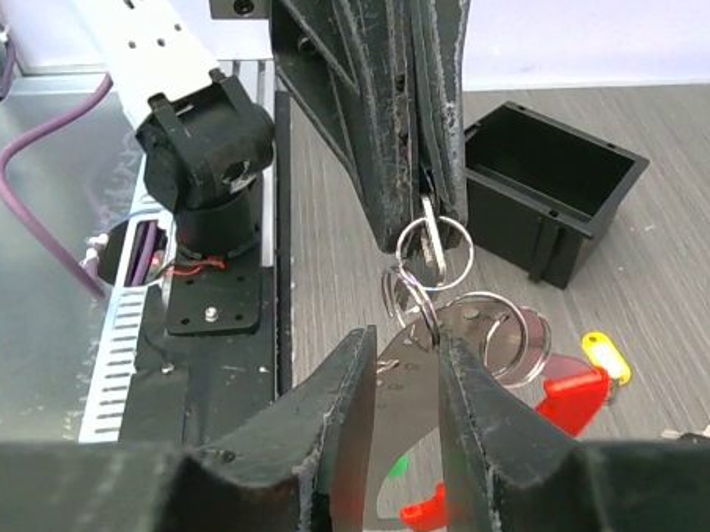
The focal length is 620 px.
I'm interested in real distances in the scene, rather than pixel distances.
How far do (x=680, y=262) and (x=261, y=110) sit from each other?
38.1cm

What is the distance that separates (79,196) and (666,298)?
1.742 ft

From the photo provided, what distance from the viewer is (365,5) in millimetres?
137

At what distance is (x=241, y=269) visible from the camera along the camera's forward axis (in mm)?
516

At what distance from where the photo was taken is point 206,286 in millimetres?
505

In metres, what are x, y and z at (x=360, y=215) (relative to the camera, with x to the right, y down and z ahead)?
(0.006, -0.046, 0.570)

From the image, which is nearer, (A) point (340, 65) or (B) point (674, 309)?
(A) point (340, 65)

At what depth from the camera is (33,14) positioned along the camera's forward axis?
692 mm

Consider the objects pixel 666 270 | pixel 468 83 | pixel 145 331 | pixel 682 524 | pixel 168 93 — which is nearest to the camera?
pixel 682 524

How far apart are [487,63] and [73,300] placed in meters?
0.54

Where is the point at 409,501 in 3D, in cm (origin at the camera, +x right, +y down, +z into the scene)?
(3.5, 15.0, 38.7)

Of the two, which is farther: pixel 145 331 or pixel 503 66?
pixel 503 66

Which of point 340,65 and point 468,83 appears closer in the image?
point 340,65

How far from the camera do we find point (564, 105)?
2.269 feet

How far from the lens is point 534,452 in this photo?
0.248ft

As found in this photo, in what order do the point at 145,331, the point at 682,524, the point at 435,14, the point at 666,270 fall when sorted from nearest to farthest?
1. the point at 682,524
2. the point at 435,14
3. the point at 145,331
4. the point at 666,270

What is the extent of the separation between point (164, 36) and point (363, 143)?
0.32m

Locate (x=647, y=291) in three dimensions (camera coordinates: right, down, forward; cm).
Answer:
(24.9, 2.1, 50.2)

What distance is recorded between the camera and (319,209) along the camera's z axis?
57.7 centimetres

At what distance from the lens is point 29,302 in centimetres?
50.4

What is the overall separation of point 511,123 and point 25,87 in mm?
533

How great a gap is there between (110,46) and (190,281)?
0.18 metres

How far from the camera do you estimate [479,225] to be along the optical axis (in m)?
0.52
